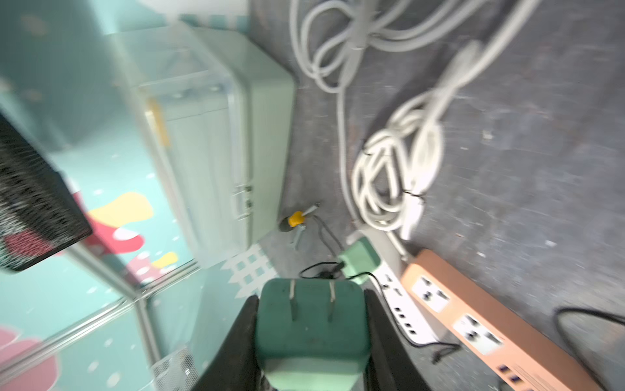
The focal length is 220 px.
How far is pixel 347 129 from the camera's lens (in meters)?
0.300

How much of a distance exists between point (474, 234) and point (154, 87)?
1.223 feet

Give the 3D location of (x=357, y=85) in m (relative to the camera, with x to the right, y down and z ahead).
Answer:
(0.060, -0.117, 0.263)

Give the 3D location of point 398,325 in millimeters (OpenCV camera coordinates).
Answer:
(138, 192, 330)

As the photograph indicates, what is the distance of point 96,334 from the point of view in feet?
2.218

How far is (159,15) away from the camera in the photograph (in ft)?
1.132

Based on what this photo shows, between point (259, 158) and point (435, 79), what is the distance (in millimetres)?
276

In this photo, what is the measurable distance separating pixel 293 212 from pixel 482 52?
42.4 cm

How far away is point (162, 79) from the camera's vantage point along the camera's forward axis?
0.836 feet

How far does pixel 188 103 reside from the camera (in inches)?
10.41

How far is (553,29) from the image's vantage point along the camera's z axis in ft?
0.455

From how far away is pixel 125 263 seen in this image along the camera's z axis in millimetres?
641

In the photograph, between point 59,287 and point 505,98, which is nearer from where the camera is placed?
point 505,98

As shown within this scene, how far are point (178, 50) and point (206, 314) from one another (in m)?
0.764

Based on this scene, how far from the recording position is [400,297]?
29.2 centimetres

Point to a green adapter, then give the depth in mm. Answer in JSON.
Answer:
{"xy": [311, 328], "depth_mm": 75}

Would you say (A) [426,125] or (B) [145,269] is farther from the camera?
(B) [145,269]

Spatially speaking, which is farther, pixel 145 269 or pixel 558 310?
pixel 145 269
